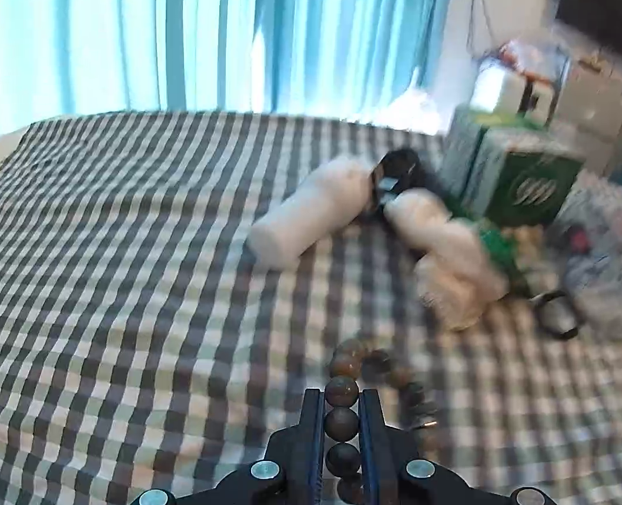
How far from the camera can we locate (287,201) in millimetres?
218

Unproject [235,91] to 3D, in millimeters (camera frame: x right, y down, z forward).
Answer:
(-377, -801, 1645)

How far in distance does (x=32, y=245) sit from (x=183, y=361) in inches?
7.30

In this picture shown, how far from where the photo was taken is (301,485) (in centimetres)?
6.6

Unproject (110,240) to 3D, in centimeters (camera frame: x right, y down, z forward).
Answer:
(-14.3, -1.3, 23.1)

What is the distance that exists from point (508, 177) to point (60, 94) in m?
0.844

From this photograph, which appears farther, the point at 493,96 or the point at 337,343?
the point at 493,96

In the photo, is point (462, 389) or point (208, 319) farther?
point (208, 319)

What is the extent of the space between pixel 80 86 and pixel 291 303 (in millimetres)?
818

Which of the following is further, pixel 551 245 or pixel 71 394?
pixel 551 245

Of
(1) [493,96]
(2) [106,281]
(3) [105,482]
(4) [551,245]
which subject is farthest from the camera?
(1) [493,96]

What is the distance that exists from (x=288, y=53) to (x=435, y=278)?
75.89 inches

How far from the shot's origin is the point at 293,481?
6.8cm

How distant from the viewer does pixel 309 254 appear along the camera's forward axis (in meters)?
0.220

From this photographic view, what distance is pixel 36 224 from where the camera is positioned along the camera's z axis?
0.246 m

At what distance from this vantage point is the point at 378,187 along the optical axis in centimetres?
23.9

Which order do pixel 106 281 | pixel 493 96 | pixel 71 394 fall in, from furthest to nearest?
pixel 493 96
pixel 106 281
pixel 71 394

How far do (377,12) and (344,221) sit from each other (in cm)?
181.4

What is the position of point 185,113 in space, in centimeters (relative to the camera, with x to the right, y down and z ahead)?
(-14.0, -15.9, 36.9)

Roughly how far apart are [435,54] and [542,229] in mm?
1690

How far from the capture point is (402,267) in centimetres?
22.3

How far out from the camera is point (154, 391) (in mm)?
149

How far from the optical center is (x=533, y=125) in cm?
25.0
